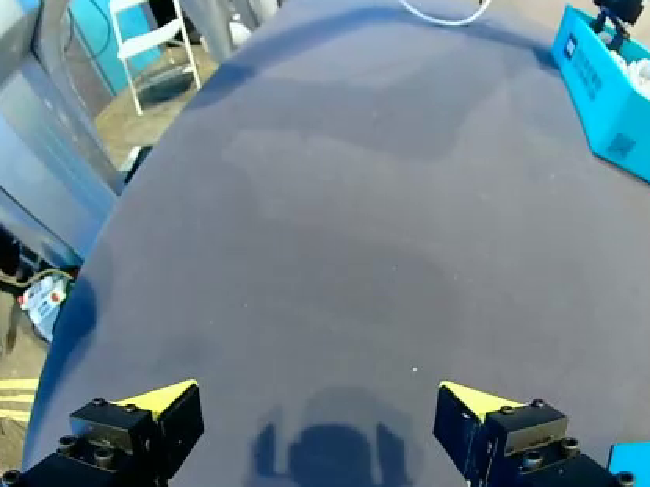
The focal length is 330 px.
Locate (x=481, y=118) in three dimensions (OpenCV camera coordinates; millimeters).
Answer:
(221, -181, 407)

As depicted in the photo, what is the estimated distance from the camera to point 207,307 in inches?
11.83

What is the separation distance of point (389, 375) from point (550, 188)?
1.007ft

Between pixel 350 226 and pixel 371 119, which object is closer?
pixel 350 226

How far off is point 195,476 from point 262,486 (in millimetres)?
63

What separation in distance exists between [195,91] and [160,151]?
1697 mm

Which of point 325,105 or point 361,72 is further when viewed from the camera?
point 361,72

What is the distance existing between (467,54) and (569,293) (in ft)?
1.522

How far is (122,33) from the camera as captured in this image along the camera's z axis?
5.761 ft

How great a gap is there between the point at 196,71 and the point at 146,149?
3.435ft

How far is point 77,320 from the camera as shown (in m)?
0.300

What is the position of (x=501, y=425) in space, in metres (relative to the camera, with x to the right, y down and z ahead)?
(0.044, 0.044, 0.064)

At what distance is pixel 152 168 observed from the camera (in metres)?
0.402

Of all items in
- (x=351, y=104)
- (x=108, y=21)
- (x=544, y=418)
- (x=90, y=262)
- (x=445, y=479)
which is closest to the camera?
(x=544, y=418)

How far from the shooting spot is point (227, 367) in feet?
0.889

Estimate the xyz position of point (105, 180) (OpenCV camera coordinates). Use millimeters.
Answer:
(-515, -158, 646)

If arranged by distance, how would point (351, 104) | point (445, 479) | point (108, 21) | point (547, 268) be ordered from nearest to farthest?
point (445, 479) < point (547, 268) < point (351, 104) < point (108, 21)

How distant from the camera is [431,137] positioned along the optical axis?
38.9cm

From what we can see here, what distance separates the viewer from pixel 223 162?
39.2 cm

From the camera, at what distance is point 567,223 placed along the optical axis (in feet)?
1.044

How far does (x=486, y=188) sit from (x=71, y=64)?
248.6cm

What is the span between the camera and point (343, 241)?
324 mm

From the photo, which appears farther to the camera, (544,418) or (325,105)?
(325,105)
